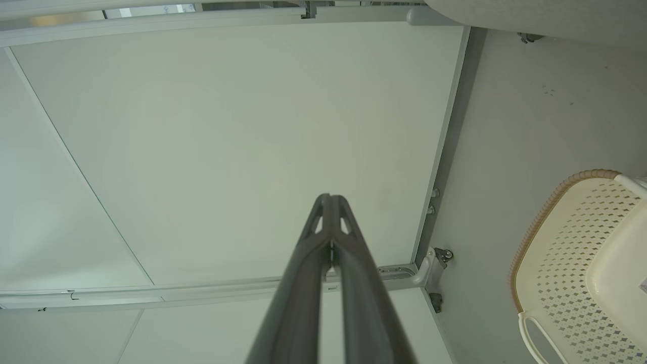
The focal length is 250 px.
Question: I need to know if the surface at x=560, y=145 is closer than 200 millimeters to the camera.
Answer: nope

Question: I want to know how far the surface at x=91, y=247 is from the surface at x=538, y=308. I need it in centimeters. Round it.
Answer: 138 centimeters

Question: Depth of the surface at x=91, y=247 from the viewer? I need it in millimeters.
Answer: 938 millimeters

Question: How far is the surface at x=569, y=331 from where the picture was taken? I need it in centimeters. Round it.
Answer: 38 centimeters

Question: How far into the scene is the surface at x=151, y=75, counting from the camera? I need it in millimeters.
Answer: 644 millimeters

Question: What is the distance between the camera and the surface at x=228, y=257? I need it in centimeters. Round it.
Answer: 102 centimeters

